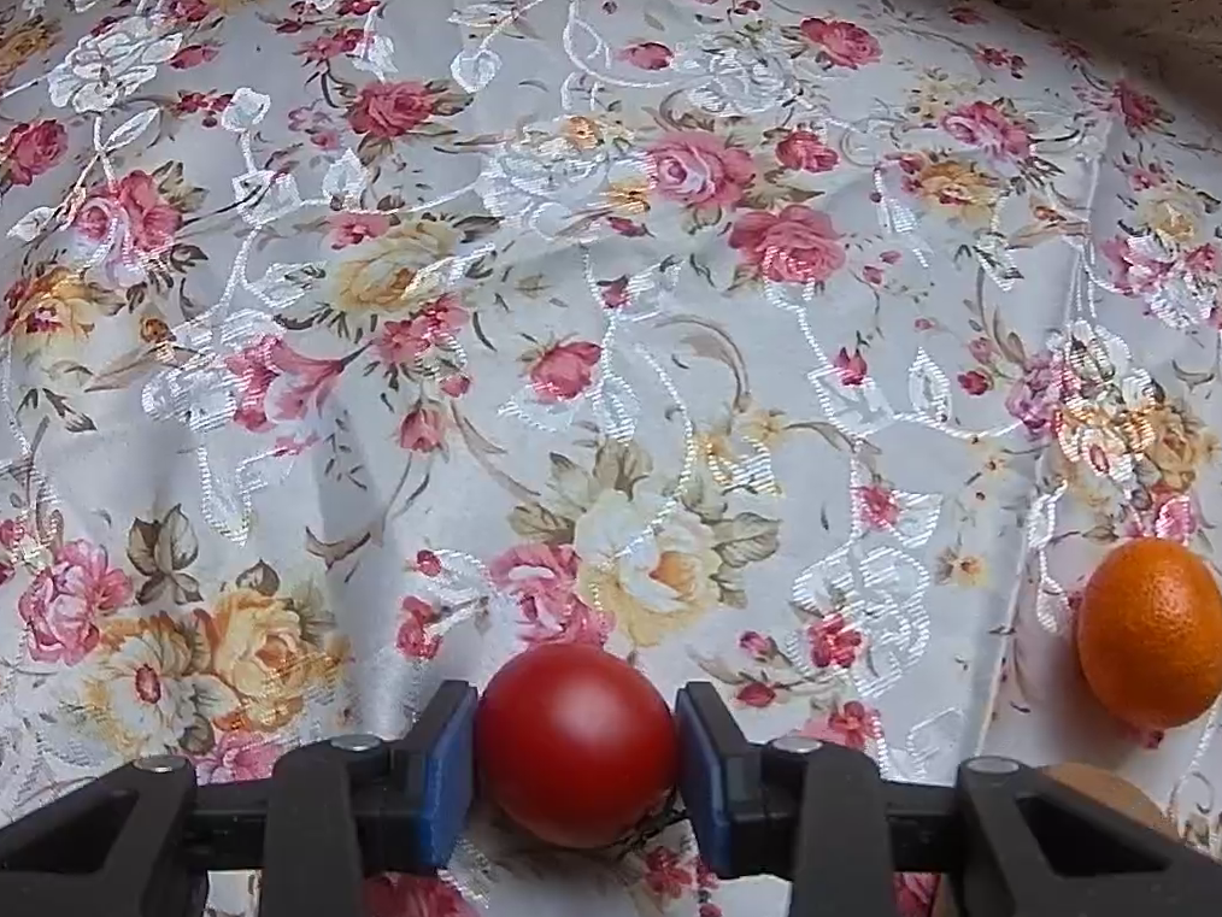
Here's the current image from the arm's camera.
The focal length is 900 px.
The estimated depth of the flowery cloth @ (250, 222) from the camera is 202 mm.
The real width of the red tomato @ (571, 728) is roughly 32 mm.
